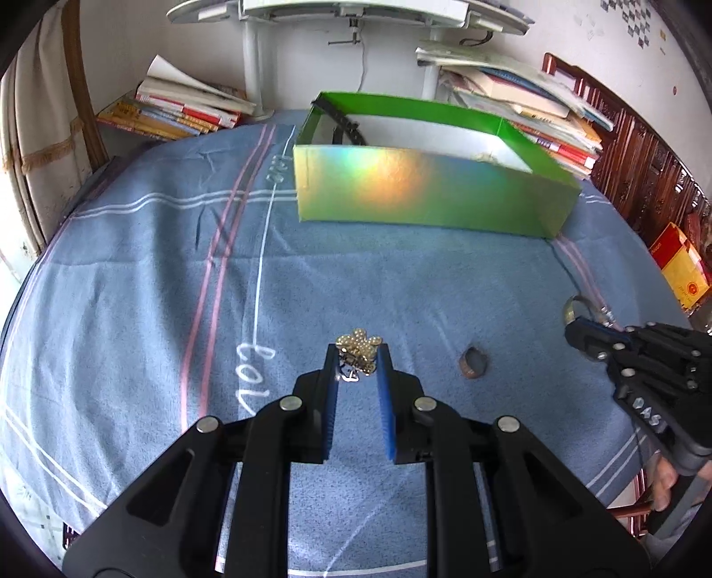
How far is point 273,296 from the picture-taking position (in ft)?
0.606

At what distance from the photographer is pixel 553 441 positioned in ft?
0.396

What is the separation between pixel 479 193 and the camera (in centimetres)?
20.7

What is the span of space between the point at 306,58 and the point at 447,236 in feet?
1.589

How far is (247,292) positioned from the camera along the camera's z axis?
186mm

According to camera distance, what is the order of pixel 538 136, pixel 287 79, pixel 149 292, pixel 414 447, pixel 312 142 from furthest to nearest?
pixel 287 79 > pixel 538 136 > pixel 312 142 > pixel 149 292 > pixel 414 447

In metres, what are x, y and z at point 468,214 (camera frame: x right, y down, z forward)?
(0.101, -0.061, 0.226)

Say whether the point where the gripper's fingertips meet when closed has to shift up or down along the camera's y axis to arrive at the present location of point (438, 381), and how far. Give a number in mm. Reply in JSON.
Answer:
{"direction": "down", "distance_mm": 25}

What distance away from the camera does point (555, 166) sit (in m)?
0.225

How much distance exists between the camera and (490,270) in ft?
0.698

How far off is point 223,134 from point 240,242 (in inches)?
10.66

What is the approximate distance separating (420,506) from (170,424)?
149 mm

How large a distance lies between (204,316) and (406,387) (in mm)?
149

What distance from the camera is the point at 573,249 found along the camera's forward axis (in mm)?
235

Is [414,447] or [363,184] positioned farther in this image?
[363,184]

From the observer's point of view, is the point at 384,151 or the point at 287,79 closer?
the point at 384,151

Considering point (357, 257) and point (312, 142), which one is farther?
point (312, 142)

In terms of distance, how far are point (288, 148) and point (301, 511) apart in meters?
0.384

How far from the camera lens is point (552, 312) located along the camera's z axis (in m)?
0.187

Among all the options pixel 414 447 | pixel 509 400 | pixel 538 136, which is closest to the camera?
pixel 414 447

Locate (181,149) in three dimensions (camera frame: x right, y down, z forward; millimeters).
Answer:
(-286, -219, 343)

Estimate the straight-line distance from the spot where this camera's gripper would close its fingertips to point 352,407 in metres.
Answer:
0.037

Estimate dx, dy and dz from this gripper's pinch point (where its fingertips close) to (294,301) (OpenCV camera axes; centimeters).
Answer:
(-4.2, -2.2, 5.3)

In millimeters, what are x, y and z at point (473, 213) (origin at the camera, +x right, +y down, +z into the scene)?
(106, -62, 225)

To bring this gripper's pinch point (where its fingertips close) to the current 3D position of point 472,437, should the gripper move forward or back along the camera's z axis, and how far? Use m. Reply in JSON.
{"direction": "back", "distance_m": 0.066}

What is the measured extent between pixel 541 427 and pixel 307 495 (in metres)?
0.148

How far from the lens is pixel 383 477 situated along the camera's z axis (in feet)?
0.380
